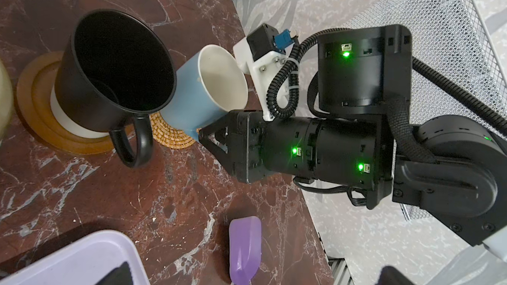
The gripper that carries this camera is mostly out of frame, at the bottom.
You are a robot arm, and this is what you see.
Distance from the jaw tips to the black cup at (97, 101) along the approach axis (cm)? Leave out the unit. -> 12.7
For alignment with the rattan coaster at (170, 138), what lateral step should the arm take (cm)? -> left: 11.1
How far left/right must the TCP travel to sit in line with the black cup (cm)? -> left: 11.9
Give the vertical distance between the gripper's pointing direction and the black cup in the hand-mounted camera view. (in cm) -> up: 2.2
How much reach is still needed along the approach axis to get level with the rattan coaster at (170, 138) (cm)? Leave out the unit. -> 25.4
